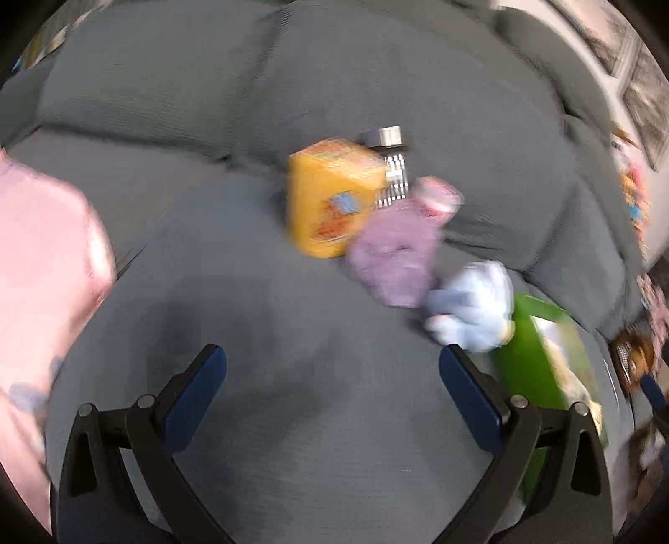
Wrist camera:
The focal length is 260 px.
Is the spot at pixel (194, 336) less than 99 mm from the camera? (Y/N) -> N
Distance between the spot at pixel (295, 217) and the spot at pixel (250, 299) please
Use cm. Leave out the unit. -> 10.9
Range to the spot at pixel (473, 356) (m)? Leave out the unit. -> 0.267
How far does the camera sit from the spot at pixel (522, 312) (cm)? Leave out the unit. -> 25.1
